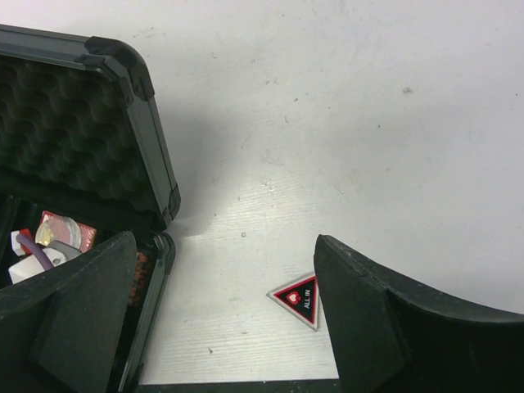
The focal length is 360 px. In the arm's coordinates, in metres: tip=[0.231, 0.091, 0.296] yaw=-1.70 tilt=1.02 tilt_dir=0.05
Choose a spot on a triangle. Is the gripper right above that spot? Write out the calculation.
Triangle: pixel (297, 296)
Going straight down, the gripper lands at: (293, 240)
Offset right in the image ≈ 0.004 m
Offset up in the image ≈ -0.067 m
Image right, in the arm's axes = (cos(yaw), sin(yaw)) = (cos(-1.70), sin(-1.70)) = (-0.129, -0.992)
Image up, in the arm's axes = (-sin(yaw), cos(yaw)) = (0.992, -0.129)
Move = offset right * image right + offset up * image up = 0.004 * (-0.129, -0.992) + (-0.067) * (0.992, -0.129) = (-0.067, 0.005) m
Target = tip + move = (0.231, 0.091) + (-0.067, 0.005) = (0.164, 0.096) m
Distance to move = sqrt((-0.067)^2 + 0.005^2) = 0.067 m
Lined up (within 0.02 m)? 0.067 >= 0.02, so no
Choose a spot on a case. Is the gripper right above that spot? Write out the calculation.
Case: pixel (37, 97)
Going straight down, the gripper lands at: (293, 240)
Offset right in the image ≈ -0.235 m
Offset up in the image ≈ 0.141 m
Image right, in the arm's axes = (cos(yaw), sin(yaw)) = (cos(-1.70), sin(-1.70)) = (-0.129, -0.992)
Image up, in the arm's axes = (-sin(yaw), cos(yaw)) = (0.992, -0.129)
Move = offset right * image right + offset up * image up = -0.235 * (-0.129, -0.992) + 0.141 * (0.992, -0.129) = (0.170, 0.215) m
Target = tip + move = (0.231, 0.091) + (0.170, 0.215) = (0.401, 0.306) m
Distance to move = sqrt(0.170^2 + 0.215^2) = 0.274 m
Lined up (within 0.02 m)? 0.274 >= 0.02, so no
